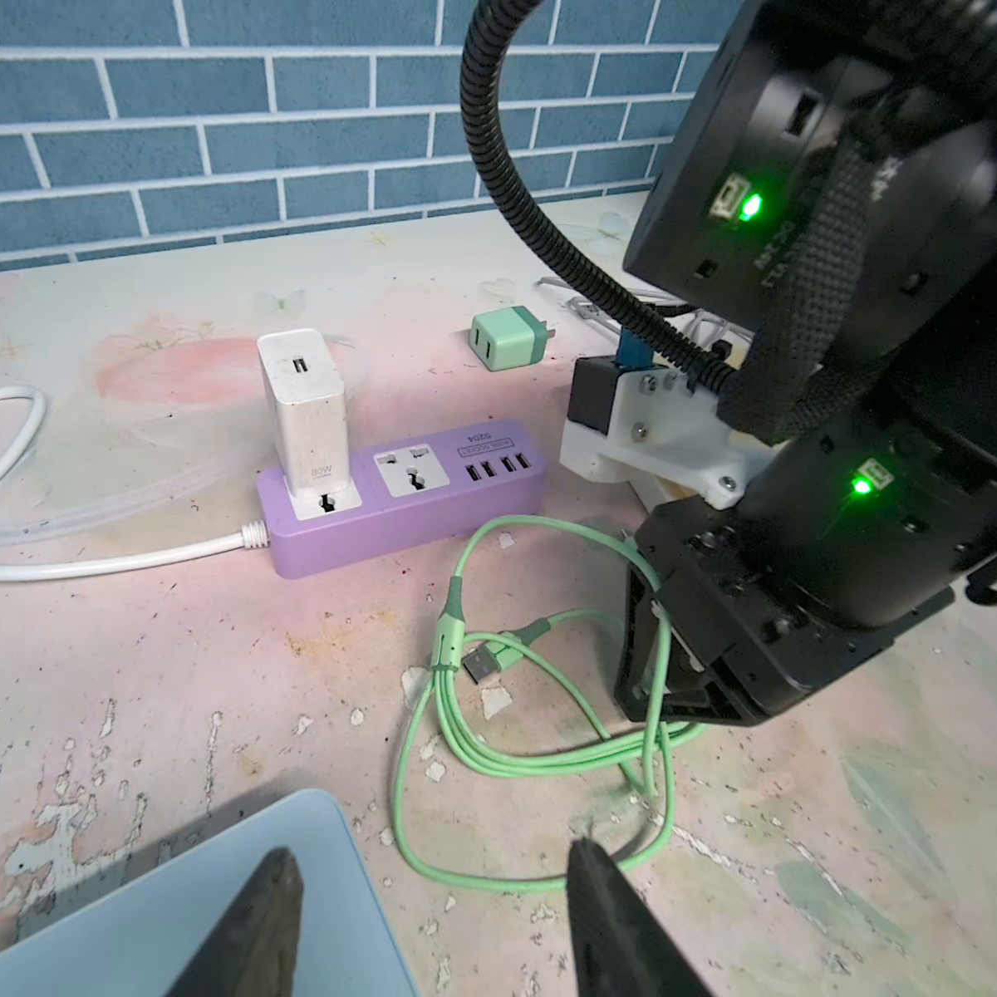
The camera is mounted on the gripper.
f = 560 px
Question: Looking from the camera, on which side of the white charger would you fail to find the purple power strip, right or left?
[A] left
[B] right
Answer: A

Question: The arm nudges the white charger directly toward the purple power strip. In which image direction does the white charger move, right or left?
[A] right
[B] left
Answer: A

